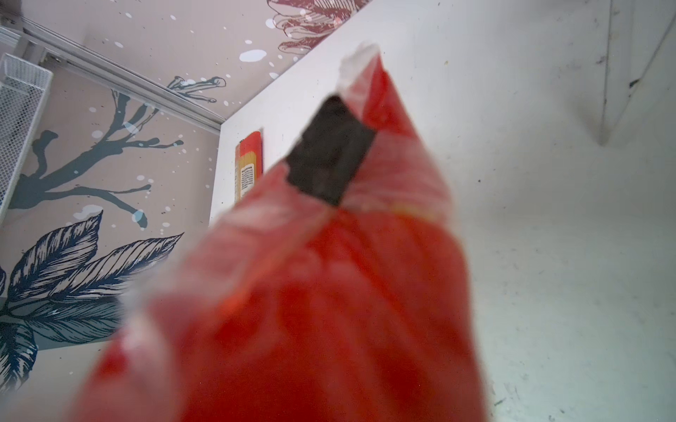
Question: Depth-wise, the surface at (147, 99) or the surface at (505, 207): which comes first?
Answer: the surface at (505, 207)

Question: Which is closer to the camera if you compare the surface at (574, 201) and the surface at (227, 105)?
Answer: the surface at (574, 201)

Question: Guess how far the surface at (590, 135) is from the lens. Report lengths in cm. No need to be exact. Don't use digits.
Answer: nineteen centimetres

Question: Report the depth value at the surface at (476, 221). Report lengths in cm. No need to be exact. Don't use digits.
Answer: twenty-three centimetres

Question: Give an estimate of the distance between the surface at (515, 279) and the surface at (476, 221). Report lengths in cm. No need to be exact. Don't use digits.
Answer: six centimetres

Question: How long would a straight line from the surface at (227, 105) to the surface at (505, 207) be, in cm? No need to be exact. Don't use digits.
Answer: seventy centimetres

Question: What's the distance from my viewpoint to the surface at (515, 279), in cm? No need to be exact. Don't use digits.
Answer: twenty centimetres

